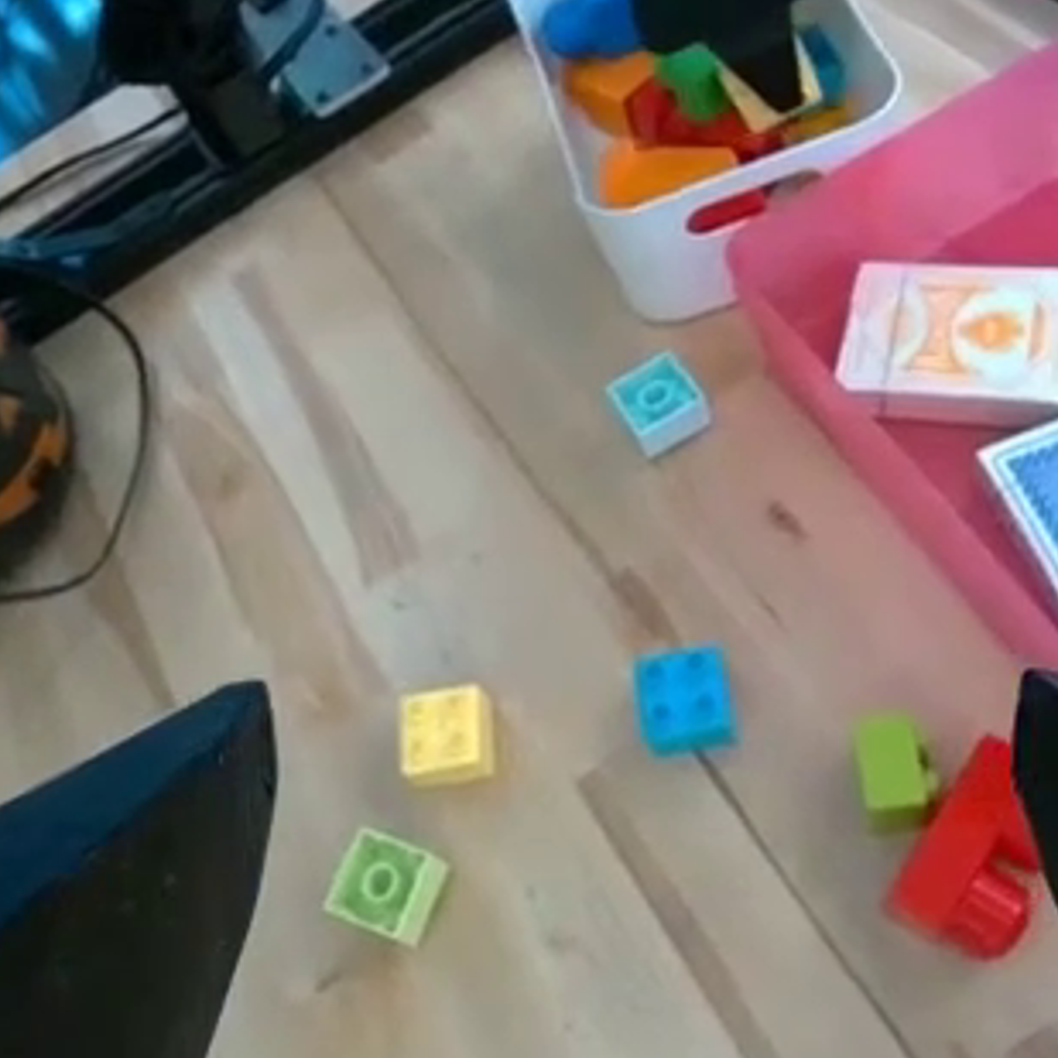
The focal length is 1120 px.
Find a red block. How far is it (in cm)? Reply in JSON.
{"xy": [956, 888], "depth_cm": 34.0}
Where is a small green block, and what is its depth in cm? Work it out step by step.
Pixel: (392, 878)
Edges: (339, 866), (434, 905)
Size in the image = √((434 − 339)² + (905 − 866)²) = 103 px
Real size ≈ 3.8 cm
Distance = focal length × real size ÷ size in the image = 1120 × 3.8 ÷ 103 = 41.3 cm
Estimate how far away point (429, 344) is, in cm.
55.4
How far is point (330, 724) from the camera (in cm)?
46.6
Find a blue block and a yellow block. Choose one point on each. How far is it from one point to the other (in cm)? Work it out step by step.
Blue block: at (683, 683), depth ≈ 40.9 cm
Yellow block: at (446, 724), depth ≈ 43.0 cm
Offset in the image plane ≈ 9.0 cm
Depth offset = 43.0 − 40.9 = 2.1 cm
Distance = √(offset in the image plane² + depth offset²) = √(9.0² + 2.1²) = 9.2 cm
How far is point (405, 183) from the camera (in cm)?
61.9
